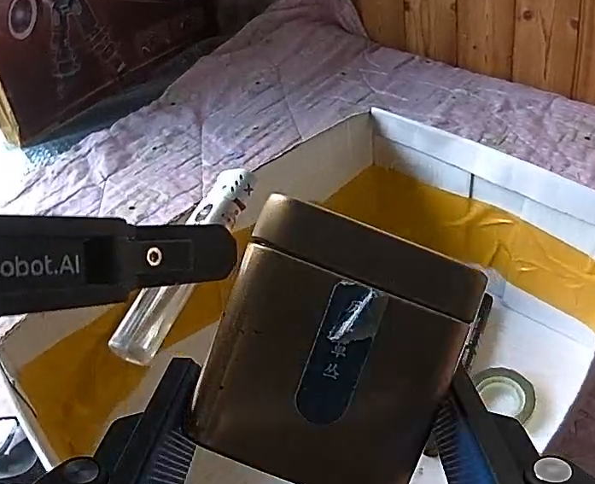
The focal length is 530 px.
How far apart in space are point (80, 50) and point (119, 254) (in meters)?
0.761

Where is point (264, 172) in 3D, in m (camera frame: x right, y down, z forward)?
(-0.021, -0.044, 0.328)

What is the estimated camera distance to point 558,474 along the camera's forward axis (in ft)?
0.240

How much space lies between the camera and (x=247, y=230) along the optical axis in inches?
13.40

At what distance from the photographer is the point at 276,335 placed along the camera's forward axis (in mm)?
95

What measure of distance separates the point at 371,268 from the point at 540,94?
0.631 meters

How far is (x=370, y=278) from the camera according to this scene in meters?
0.095

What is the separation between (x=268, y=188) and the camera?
0.337m

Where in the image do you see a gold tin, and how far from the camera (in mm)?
[341,346], 94 mm

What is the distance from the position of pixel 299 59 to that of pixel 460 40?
0.784ft

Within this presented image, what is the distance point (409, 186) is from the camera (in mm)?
387

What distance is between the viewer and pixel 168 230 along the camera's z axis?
0.506 ft

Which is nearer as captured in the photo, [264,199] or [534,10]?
[264,199]

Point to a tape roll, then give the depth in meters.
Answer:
(505, 391), 0.308 meters

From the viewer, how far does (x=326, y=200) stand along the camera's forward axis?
38.5 centimetres

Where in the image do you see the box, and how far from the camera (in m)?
(563, 201), 0.288 m

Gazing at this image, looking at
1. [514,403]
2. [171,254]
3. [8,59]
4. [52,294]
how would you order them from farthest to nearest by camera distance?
[8,59]
[514,403]
[171,254]
[52,294]

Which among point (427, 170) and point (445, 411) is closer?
point (445, 411)

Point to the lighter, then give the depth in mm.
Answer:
[153, 322], 182 mm

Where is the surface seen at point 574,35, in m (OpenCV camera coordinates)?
(0.348, -0.260, 0.560)

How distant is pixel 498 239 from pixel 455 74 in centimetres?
41.6
